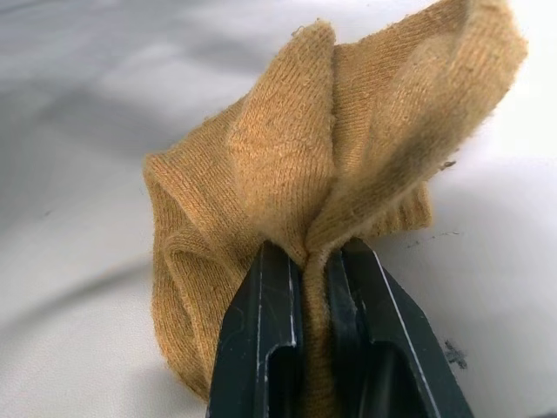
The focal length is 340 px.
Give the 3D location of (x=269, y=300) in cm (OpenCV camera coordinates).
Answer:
(-0.1, 1.7, 6.3)

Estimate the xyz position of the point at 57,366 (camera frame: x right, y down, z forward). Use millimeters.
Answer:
(-59, 43, 92)

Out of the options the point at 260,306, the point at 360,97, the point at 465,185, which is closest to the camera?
the point at 260,306

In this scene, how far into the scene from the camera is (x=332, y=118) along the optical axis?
0.083 m

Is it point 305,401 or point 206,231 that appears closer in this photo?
point 305,401

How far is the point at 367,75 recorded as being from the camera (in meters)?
0.084

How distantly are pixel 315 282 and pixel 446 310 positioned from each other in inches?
1.77

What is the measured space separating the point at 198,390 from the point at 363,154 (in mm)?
69

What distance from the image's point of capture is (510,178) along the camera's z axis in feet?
0.365

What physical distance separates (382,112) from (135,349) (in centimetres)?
8.8

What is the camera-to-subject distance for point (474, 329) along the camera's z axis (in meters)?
0.088

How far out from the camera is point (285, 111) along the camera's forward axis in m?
0.077

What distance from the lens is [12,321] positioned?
0.099 m

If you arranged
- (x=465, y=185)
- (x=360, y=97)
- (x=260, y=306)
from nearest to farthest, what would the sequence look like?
(x=260, y=306), (x=360, y=97), (x=465, y=185)

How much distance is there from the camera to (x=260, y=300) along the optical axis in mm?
64

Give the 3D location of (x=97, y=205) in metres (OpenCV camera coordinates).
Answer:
(-0.062, -0.002, 0.120)

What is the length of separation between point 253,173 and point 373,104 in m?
0.032

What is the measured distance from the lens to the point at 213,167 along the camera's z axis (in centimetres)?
9.5

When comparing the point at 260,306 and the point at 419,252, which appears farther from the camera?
the point at 419,252

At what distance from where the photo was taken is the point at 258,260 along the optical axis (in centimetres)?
7.6
